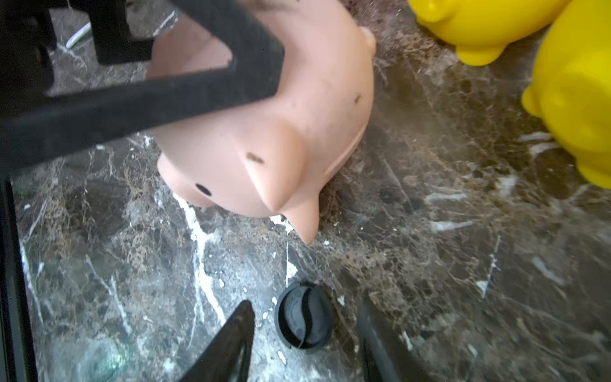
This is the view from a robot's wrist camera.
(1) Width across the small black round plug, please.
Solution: approx. 0.037 metres
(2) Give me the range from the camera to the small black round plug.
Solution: approx. 0.132 metres
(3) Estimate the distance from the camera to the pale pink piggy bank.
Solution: approx. 0.073 metres
